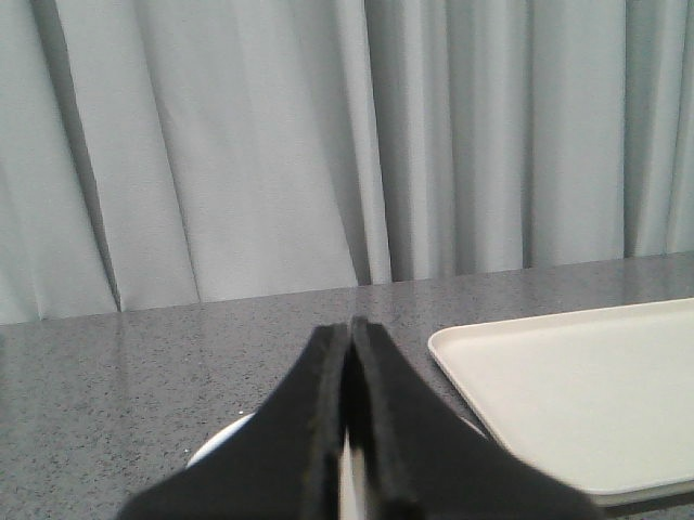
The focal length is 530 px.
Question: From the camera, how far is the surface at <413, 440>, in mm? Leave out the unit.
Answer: 69

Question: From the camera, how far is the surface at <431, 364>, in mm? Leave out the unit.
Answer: 422

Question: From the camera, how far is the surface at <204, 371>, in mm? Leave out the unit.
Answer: 444

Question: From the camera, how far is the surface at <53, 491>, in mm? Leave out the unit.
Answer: 299

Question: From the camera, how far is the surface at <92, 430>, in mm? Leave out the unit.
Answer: 363

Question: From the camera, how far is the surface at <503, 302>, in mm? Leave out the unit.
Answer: 556

